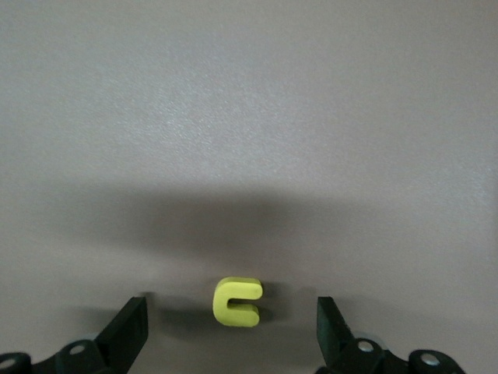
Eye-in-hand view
How far is the yellow-green arch-shaped letter from me, looking through this camera? Answer in a sentence. -> In camera coordinates, the yellow-green arch-shaped letter has a depth of 15.1 cm.
What is the vertical displacement of the yellow-green arch-shaped letter from the gripper axis in the gripper's own frame? Answer in a sentence. -> In the eye-in-hand camera, the up/down gap between the gripper's aim and the yellow-green arch-shaped letter is 1.5 cm up.
